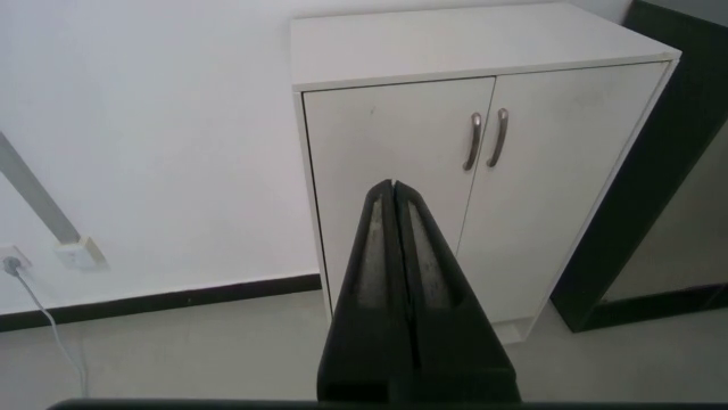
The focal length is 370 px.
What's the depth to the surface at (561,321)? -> 42.5 in
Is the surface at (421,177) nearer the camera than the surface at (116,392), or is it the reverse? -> The surface at (421,177)
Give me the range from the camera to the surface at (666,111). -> 27.2 in
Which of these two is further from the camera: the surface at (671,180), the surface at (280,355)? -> The surface at (280,355)
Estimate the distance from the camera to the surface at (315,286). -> 45.2 in
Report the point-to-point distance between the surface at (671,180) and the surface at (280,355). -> 38.6 in
